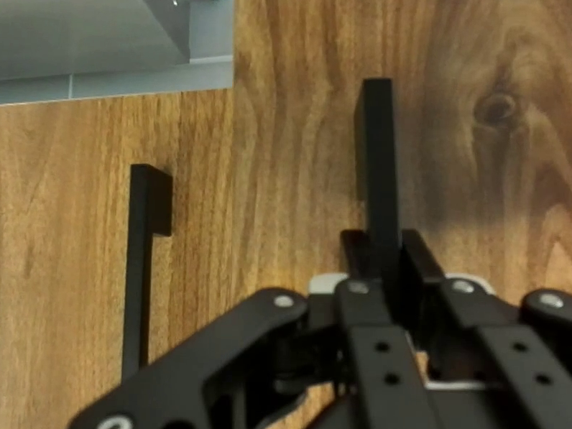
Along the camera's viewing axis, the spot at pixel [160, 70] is sixty-six centimetres out.
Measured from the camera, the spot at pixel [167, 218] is thirty centimetres away.
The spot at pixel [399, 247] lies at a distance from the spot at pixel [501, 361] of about six centimetres.
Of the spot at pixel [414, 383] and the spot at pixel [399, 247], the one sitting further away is the spot at pixel [399, 247].
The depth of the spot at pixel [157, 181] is twenty-nine centimetres.
